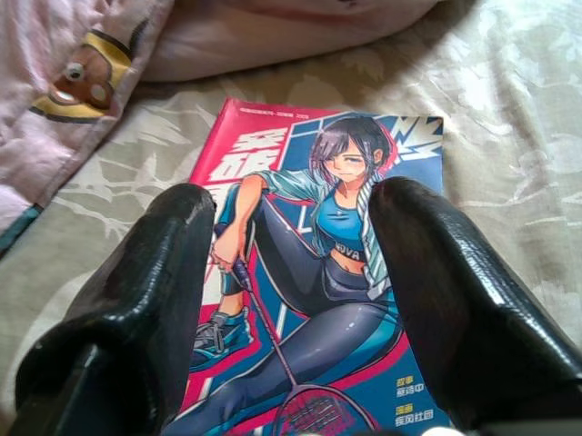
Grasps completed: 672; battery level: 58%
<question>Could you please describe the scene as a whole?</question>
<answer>A colourful comic book, its front illustrated with a dark-haired character holding a racket, rests on a pale fabric with a leaf-like pattern. Two glossy black gripper fingers extend over it from either side. Pink fabric bearing a cartoon bear design lies behind it.</answer>
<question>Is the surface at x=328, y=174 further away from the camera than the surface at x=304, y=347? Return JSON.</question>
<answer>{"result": true}</answer>
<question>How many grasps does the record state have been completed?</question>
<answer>672 grasps</answer>
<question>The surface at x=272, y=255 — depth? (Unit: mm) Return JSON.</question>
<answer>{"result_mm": 185}</answer>
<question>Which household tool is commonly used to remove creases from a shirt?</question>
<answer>A clothes iron</answer>
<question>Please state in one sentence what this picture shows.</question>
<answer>The picture shows an illustrated comic book lying on a pale patterned fabric, with two black gripper fingers in the foreground.</answer>
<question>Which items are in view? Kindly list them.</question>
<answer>Comic book, black gripper fingers, pale patterned fabric, pink fabric</answer>
